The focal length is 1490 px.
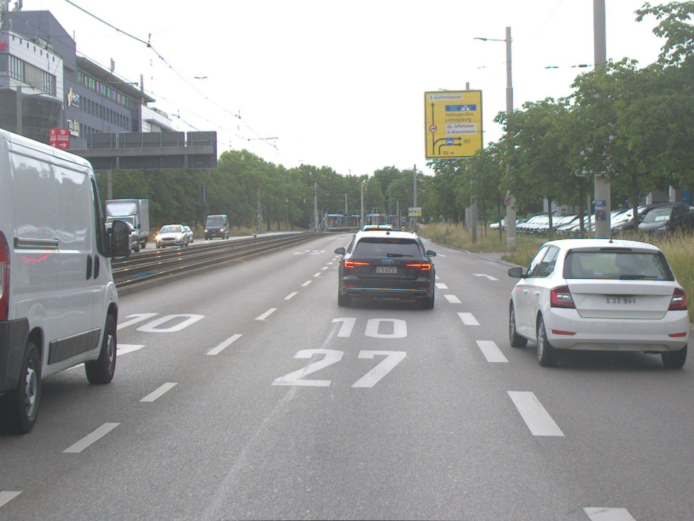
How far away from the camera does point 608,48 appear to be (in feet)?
143

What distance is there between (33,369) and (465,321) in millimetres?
14097

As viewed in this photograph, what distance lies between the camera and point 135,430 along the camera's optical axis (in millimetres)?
11342

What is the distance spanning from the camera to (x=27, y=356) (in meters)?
9.39

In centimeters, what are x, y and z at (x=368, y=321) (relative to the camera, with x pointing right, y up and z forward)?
(34, -95, 2365)

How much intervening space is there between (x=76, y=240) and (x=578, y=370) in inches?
255

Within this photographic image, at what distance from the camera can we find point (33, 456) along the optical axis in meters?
9.92

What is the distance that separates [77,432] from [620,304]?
6.81 meters

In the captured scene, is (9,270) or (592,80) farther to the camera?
(592,80)

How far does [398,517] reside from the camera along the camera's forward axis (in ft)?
27.2

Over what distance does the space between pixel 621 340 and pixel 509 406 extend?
9.05 ft

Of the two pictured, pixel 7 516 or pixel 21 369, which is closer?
pixel 7 516

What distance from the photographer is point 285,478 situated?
9506mm

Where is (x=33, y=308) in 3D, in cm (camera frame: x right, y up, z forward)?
(-220, -34, 1039)

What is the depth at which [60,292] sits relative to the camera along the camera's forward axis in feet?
37.3

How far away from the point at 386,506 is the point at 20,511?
6.80ft

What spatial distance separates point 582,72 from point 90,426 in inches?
1335

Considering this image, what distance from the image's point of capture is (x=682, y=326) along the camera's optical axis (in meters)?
15.8

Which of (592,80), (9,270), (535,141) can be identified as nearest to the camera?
(9,270)

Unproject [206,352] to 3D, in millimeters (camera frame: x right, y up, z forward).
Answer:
(-1705, -1102, 17988)

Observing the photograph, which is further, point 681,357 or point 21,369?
point 681,357

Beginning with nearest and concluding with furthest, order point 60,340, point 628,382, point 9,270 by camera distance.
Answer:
1. point 9,270
2. point 60,340
3. point 628,382

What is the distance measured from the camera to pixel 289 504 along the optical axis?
8.52 meters
